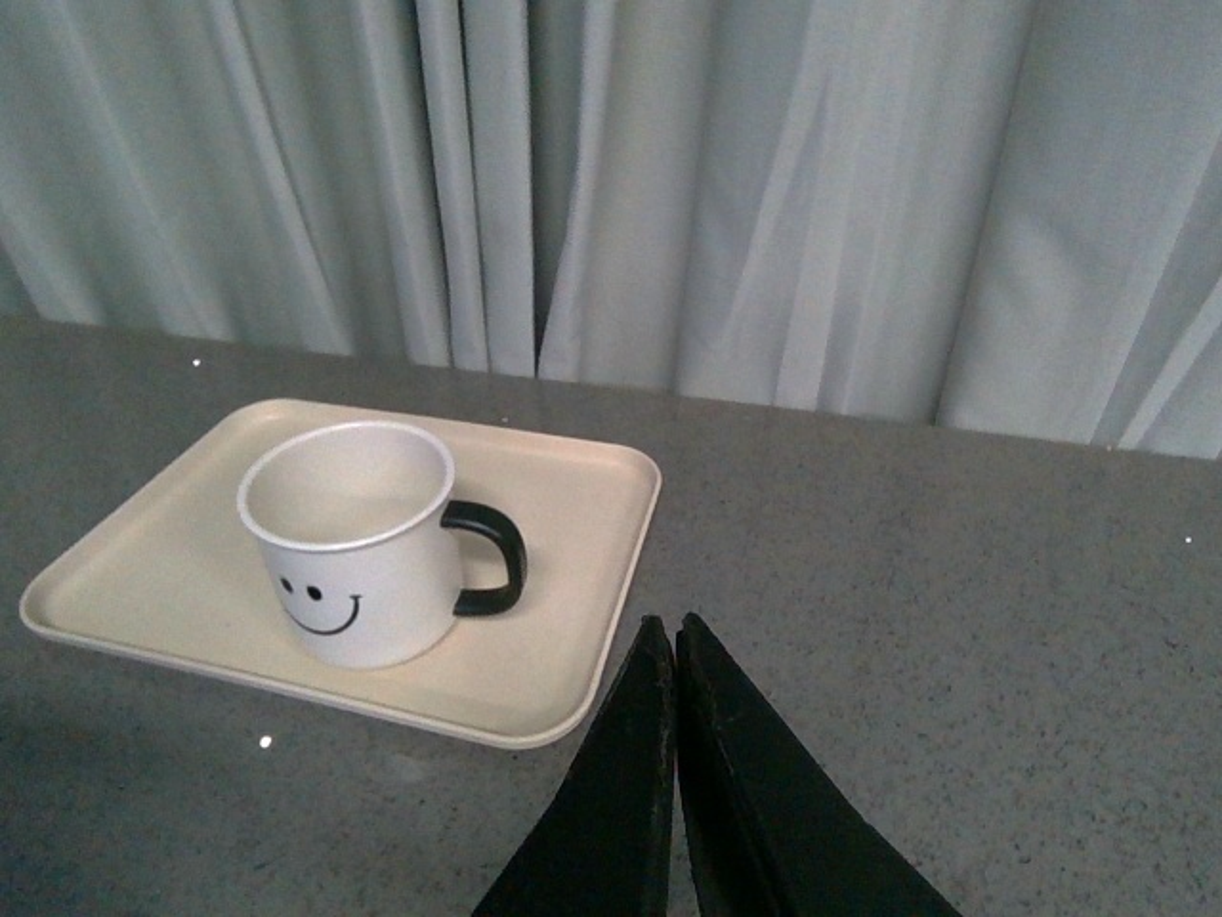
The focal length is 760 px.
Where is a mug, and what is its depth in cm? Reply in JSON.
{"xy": [350, 514], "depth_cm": 38.4}
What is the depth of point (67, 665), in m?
0.368
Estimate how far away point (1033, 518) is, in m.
0.454
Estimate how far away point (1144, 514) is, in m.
0.456
